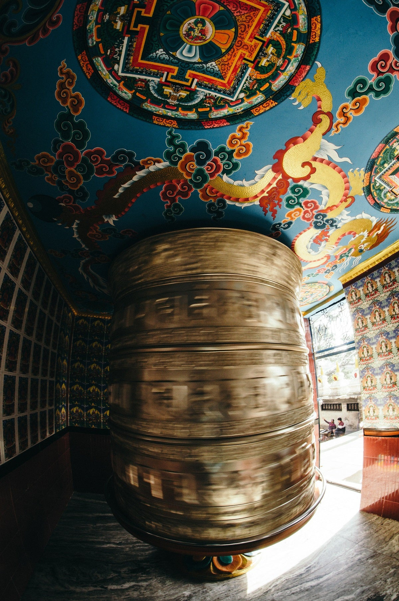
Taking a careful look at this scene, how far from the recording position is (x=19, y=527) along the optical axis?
1.99 m

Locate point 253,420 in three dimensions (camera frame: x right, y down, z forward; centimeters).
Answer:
(30, 66, 150)

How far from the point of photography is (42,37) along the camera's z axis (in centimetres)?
107

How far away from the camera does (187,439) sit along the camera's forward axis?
1.46 m

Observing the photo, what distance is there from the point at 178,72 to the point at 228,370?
4.79 ft

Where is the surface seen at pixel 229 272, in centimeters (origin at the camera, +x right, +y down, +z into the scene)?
(18, -17, 165)

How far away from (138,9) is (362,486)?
4390 mm

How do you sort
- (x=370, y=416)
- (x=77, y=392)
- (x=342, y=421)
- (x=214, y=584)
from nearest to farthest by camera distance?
(x=214, y=584) → (x=370, y=416) → (x=77, y=392) → (x=342, y=421)

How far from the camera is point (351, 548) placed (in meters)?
2.45

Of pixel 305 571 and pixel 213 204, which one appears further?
pixel 305 571

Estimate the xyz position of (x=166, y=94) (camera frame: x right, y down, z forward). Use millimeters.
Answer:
(-154, -973, 1281)

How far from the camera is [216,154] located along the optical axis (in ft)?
5.02

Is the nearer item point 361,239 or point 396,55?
point 396,55

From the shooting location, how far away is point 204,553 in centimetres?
139

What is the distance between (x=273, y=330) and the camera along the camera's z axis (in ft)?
5.50

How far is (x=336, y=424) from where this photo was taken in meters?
10.7

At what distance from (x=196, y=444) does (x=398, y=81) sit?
202 centimetres

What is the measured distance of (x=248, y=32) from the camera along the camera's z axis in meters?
1.12

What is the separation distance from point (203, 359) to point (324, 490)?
1.32 metres

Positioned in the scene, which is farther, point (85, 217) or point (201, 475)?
point (85, 217)

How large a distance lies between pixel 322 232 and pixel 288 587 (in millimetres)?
2750

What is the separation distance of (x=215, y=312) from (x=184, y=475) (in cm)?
89

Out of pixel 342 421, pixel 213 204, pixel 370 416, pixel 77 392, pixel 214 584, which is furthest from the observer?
pixel 342 421
